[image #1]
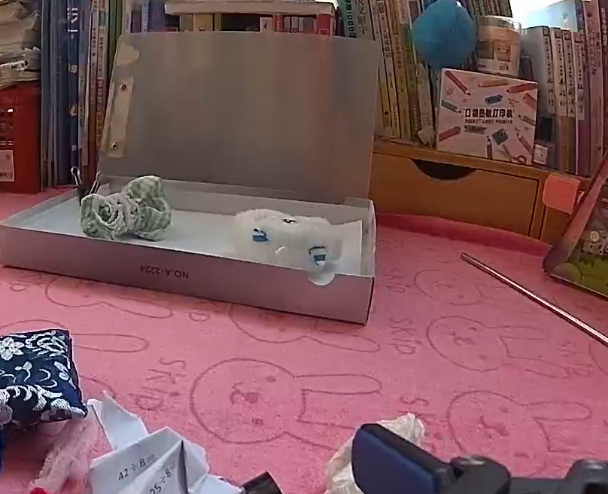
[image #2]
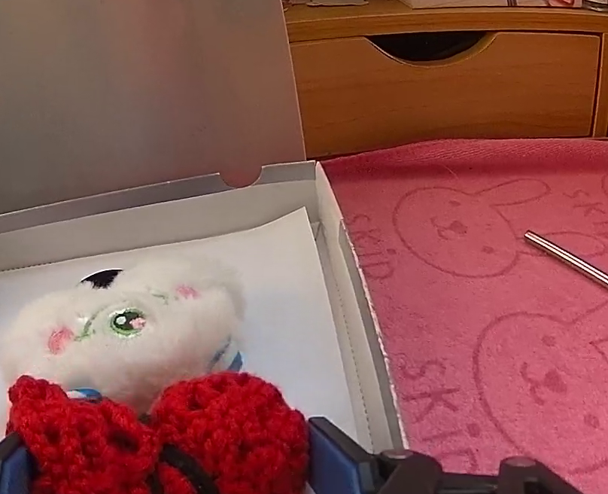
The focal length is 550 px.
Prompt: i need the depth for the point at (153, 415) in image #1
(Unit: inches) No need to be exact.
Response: Approx. 10 inches.

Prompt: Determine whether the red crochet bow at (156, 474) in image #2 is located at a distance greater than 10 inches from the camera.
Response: No.

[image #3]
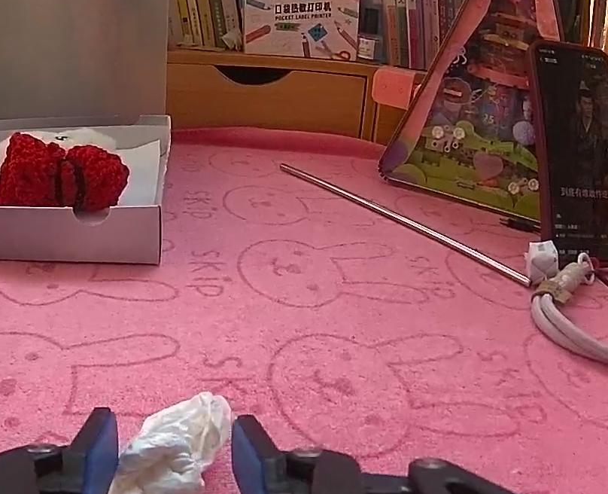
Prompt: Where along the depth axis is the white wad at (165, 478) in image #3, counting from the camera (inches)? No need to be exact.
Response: Approx. 5 inches.

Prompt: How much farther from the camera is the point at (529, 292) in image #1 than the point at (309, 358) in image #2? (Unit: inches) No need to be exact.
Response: 11 inches.

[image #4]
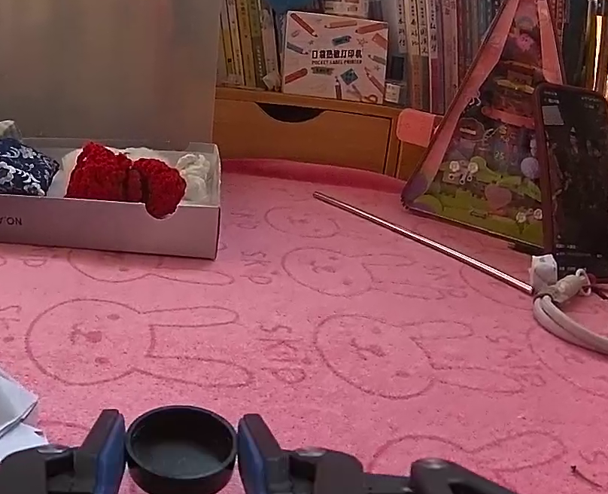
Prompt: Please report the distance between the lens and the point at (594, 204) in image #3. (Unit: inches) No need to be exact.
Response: Approx. 15 inches.

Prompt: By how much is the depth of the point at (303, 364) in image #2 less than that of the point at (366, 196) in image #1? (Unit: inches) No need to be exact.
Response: 16 inches.

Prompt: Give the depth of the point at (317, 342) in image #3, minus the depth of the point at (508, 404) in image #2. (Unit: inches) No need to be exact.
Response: 3 inches.

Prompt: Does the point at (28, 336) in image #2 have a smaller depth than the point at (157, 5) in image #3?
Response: Yes.

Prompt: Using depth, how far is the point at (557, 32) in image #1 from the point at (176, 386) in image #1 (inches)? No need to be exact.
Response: Approx. 23 inches.

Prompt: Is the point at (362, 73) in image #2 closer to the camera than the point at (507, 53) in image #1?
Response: Yes.

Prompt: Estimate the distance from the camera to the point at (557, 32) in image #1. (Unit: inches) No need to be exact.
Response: Approx. 23 inches.

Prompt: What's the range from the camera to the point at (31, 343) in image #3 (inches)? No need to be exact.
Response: Approx. 9 inches.

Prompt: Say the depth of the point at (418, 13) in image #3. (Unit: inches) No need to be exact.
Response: Approx. 22 inches.

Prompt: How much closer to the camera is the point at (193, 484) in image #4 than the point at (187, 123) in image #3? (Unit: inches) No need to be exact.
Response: 16 inches.

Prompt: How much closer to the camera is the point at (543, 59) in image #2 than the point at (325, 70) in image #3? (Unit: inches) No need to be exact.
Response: 10 inches.

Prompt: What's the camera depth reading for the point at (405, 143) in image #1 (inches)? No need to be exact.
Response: Approx. 26 inches.

